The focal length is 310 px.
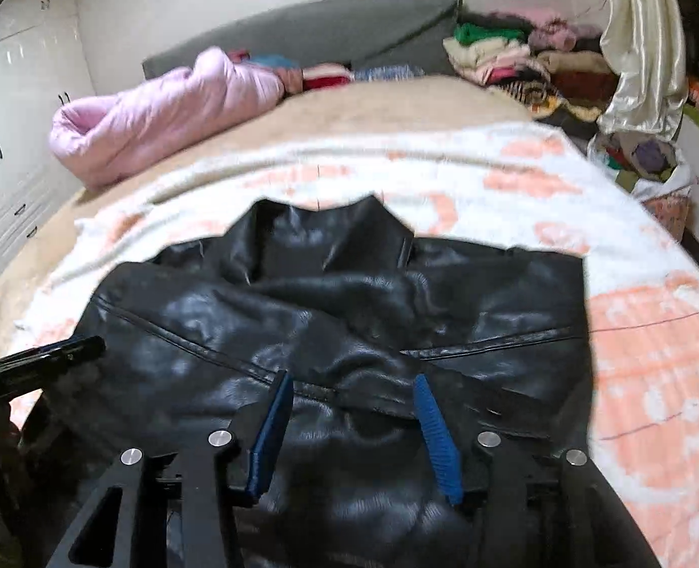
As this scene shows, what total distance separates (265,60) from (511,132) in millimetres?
1200

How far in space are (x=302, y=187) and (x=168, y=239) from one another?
0.204 meters

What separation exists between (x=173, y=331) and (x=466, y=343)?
19.5 cm

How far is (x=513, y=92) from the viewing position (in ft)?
3.430

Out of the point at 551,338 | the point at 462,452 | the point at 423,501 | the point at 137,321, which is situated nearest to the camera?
the point at 462,452

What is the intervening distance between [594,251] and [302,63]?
1.880 meters

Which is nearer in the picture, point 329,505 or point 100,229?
point 329,505

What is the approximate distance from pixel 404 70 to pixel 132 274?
1.734 m

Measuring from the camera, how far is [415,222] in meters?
0.307

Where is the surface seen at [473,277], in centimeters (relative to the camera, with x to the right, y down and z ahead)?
(7.5, -0.5, 17.8)

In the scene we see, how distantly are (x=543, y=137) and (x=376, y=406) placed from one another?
58.2 centimetres

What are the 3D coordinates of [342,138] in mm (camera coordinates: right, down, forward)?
(-14, -275, 540)

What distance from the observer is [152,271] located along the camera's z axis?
243 mm

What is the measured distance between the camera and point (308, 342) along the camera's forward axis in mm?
172

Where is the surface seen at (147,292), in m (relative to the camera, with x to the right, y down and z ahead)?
(-0.172, 0.005, 0.223)

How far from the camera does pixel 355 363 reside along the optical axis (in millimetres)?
153

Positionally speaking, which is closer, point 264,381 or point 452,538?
point 452,538

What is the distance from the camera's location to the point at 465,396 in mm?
129

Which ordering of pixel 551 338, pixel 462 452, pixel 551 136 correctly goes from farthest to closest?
pixel 551 136, pixel 551 338, pixel 462 452

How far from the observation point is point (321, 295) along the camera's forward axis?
19.9 centimetres

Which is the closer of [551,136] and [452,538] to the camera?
[452,538]

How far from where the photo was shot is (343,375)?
0.497ft

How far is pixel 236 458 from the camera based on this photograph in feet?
0.220
